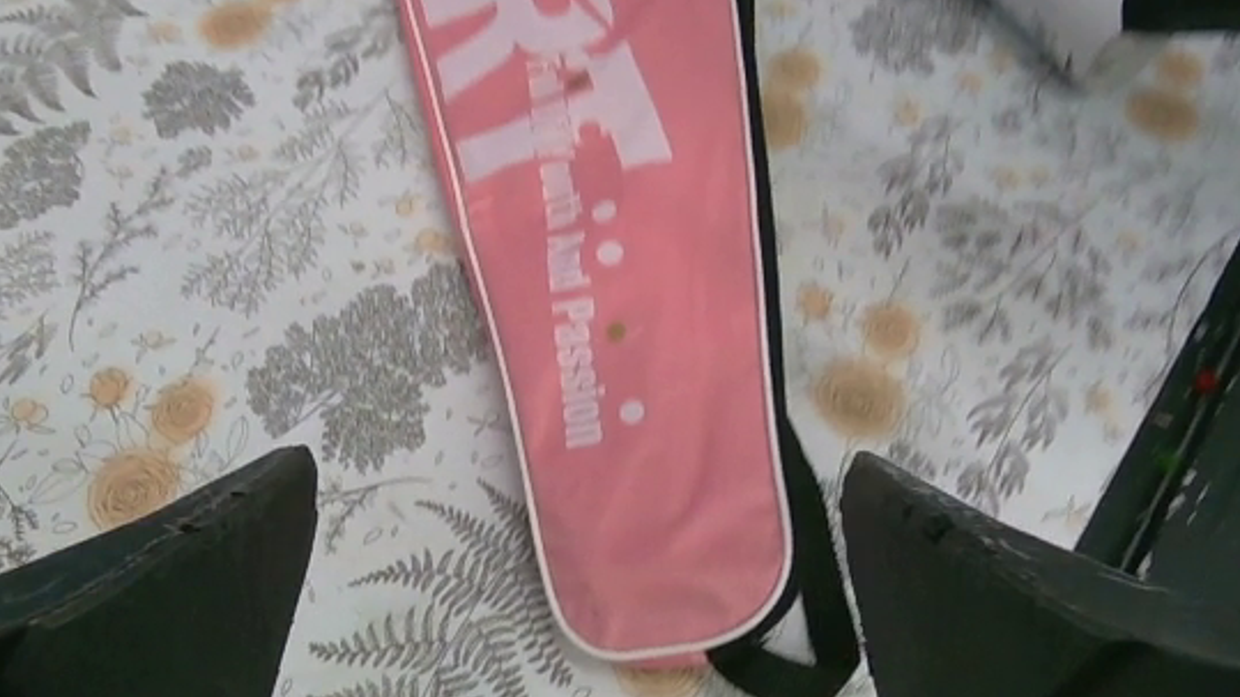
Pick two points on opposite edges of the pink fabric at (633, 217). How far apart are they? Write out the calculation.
Physical size ~ 13.8 cm
Opposite edges: (462, 234), (753, 206)
Apparent size = sqrt((753 - 462)**2 + (234 - 206)**2) = 292 px
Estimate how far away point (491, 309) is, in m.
0.41
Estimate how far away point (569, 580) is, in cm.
35.0
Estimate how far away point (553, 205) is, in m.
0.42
